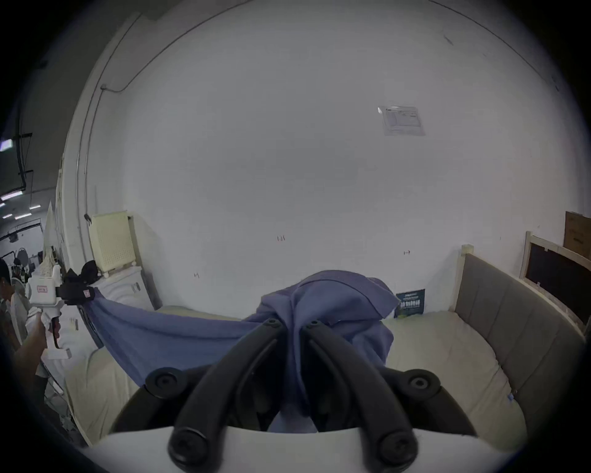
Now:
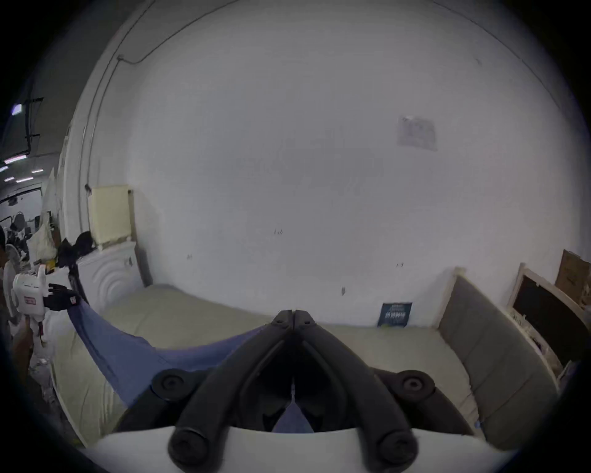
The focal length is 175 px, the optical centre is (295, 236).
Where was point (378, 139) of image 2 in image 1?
[366, 132]
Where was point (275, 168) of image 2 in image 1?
[270, 175]
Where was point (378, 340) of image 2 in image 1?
[396, 331]
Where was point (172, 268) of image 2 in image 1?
[180, 288]
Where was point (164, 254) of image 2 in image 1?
[170, 275]
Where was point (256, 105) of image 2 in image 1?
[243, 117]
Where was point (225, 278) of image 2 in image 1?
[234, 291]
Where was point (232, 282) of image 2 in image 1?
[241, 294]
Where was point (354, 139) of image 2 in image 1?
[342, 136]
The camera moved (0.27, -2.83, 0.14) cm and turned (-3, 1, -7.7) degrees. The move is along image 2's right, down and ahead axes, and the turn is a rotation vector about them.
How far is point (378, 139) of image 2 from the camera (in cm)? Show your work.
Match in image 1: (366, 132)
Lens distortion: too large to triangulate
Estimated depth ≈ 64.0 cm
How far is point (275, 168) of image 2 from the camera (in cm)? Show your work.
Match in image 1: (270, 175)
Lens distortion: small
With the camera's turn undone = (270, 175) rotated by (3, -1, 7.7) degrees = (276, 161)
Parallax in y = 161 - 168 = -7 px, too small to triangulate
Estimated depth ≈ 78.1 cm
